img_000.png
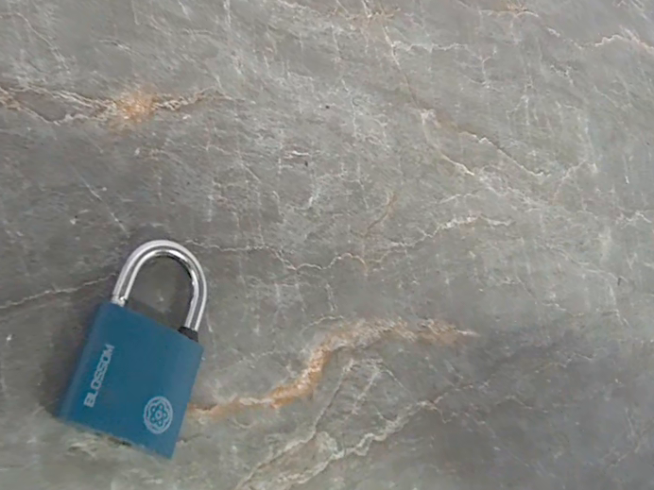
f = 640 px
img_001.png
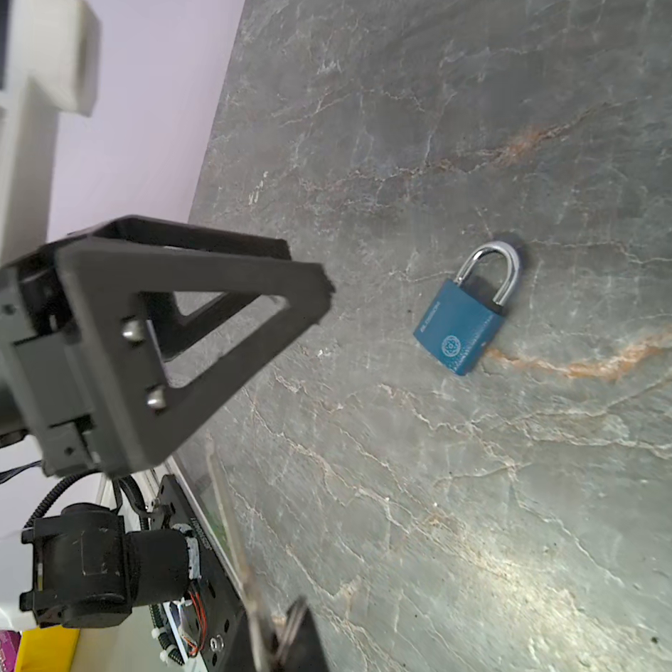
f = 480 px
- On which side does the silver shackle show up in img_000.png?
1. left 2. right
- 1
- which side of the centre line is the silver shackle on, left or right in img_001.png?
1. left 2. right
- 2
